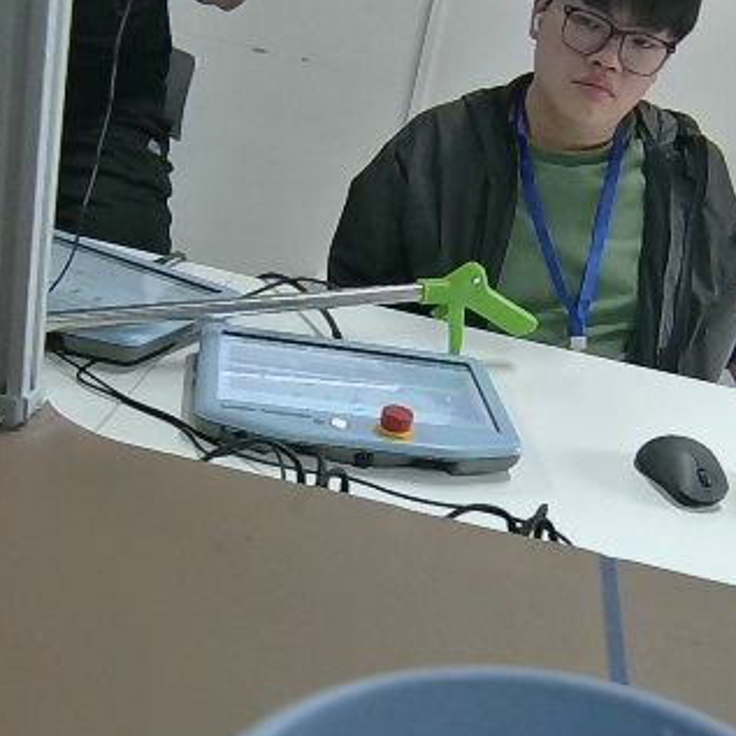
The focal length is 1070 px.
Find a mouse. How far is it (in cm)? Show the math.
Pixel: (676, 463)
Edge pixels: (651, 441), (719, 498)
Size in the image = √((719 - 651)² + (498 - 441)²) = 89 px
Real size ≈ 8.7 cm
Depth = focal length · real size / size in the image = 1070 · 8.7 / 89 = 104.6 cm
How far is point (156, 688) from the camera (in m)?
0.483
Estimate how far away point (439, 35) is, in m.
2.365
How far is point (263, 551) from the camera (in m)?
0.602
